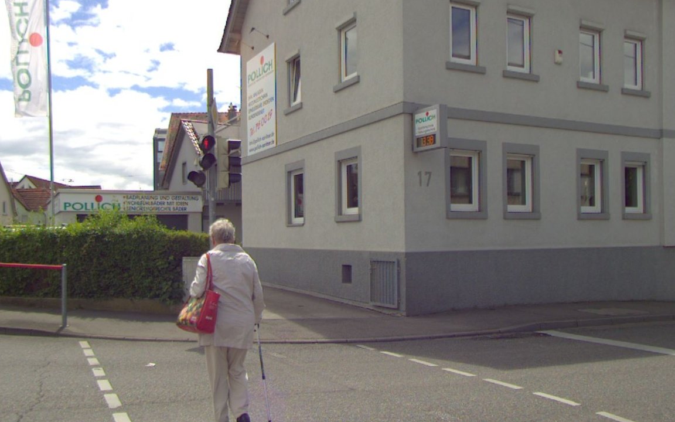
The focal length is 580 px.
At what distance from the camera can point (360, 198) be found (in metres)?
13.3

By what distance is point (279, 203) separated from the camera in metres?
17.1

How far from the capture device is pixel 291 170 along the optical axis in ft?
54.8

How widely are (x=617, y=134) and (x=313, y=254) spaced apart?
835cm

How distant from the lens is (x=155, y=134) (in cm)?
5166

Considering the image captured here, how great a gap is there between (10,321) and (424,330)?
702cm

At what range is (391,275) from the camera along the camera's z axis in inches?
476

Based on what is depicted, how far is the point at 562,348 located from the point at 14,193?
72.5m

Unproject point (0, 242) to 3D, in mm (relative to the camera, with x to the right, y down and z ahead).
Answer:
(-6817, 601, 11000)

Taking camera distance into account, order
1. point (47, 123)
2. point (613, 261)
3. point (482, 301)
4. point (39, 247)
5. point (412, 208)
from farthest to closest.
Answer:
point (47, 123) → point (613, 261) → point (482, 301) → point (412, 208) → point (39, 247)

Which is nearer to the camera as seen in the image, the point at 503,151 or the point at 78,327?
the point at 78,327

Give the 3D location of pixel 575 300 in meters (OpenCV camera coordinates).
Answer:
(5.66, 2.07, 14.49)

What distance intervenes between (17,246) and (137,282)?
2.63 meters

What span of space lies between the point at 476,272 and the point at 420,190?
223 centimetres

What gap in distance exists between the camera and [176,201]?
23178mm

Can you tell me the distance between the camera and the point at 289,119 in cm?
1634

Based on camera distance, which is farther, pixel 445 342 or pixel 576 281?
pixel 576 281

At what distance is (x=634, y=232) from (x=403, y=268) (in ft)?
24.9

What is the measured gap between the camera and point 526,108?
14084 millimetres

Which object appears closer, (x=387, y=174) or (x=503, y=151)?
(x=387, y=174)

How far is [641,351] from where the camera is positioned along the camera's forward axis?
864 centimetres

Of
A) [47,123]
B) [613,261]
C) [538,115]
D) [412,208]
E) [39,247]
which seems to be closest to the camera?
[39,247]

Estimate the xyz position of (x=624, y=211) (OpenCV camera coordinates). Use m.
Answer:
(7.32, 0.02, 15.74)
